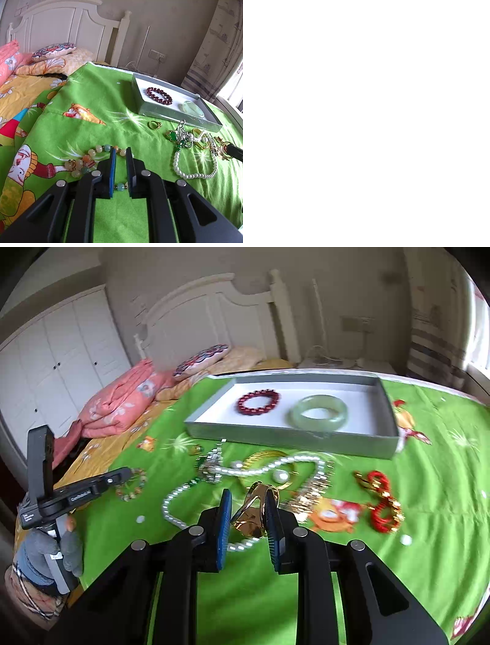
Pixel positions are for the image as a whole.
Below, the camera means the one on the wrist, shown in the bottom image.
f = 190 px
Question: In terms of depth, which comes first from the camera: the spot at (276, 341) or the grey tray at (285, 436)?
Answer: I'd say the grey tray at (285, 436).

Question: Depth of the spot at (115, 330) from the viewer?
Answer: That's 58.7 in.

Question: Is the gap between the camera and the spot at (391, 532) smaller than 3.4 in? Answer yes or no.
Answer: No

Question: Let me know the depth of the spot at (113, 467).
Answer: It's about 12.0 in away.

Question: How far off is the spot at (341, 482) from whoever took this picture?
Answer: Looks like 6.6 in.

